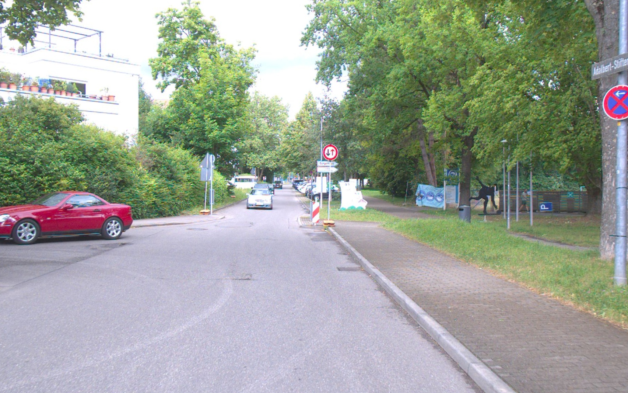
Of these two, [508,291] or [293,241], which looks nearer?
[508,291]

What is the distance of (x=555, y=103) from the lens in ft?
79.1

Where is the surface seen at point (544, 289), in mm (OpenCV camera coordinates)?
(3158, 1214, 8206)

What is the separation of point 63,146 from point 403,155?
35.9 meters

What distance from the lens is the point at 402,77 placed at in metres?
34.3

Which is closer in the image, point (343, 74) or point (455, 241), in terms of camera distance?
point (455, 241)

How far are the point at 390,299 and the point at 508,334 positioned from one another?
8.73 ft

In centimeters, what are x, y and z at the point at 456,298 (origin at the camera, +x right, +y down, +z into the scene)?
(190, 128, 791)

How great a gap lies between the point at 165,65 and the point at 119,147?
86.8ft

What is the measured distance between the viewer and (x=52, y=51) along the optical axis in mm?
32044

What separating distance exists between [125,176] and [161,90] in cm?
2652

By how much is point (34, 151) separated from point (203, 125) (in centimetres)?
2458

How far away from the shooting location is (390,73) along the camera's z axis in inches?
1441

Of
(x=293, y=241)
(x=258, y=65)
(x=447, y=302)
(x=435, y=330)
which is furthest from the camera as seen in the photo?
(x=258, y=65)

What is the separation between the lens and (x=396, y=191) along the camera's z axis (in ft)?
220

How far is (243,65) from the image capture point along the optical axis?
50.4 metres

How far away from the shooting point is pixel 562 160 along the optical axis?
74.8ft

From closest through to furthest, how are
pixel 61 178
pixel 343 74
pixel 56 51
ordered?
1. pixel 61 178
2. pixel 56 51
3. pixel 343 74

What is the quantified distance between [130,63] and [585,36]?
30011 millimetres

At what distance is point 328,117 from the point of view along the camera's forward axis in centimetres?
3909

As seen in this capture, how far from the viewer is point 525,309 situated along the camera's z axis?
705cm

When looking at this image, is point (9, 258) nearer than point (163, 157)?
Yes

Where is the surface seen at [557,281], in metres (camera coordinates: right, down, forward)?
(3.42, 1.13, 8.39)
